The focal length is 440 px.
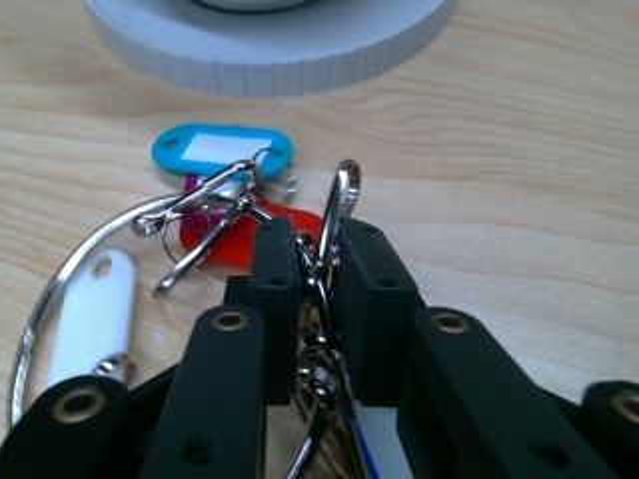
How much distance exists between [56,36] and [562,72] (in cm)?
20.1

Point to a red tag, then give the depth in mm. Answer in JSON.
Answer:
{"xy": [218, 246], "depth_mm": 115}

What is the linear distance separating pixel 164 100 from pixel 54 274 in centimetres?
7.4

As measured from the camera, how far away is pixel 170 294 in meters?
0.12

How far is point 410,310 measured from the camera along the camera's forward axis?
78mm

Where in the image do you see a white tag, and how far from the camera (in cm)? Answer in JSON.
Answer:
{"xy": [92, 316], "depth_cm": 11.3}

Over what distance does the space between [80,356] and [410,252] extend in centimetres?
9.6

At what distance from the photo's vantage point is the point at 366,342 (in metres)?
0.08

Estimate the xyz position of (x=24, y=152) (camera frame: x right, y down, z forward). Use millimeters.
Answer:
(-104, -31, 143)

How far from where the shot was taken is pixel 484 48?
0.17 m

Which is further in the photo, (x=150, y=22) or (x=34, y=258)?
(x=150, y=22)

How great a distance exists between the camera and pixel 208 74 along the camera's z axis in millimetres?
152

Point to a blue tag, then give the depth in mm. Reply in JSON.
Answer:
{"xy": [222, 150], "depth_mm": 135}

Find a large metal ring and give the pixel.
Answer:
(70, 262)

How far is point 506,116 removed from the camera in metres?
0.16

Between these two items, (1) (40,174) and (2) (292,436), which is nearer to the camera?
(2) (292,436)

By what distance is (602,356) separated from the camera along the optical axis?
0.12 meters

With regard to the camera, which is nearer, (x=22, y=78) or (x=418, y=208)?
(x=418, y=208)

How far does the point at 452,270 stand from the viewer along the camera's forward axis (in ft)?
0.43

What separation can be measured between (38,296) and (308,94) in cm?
11.2

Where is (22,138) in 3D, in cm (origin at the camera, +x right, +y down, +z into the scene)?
(-10.7, -3.6, 14.6)
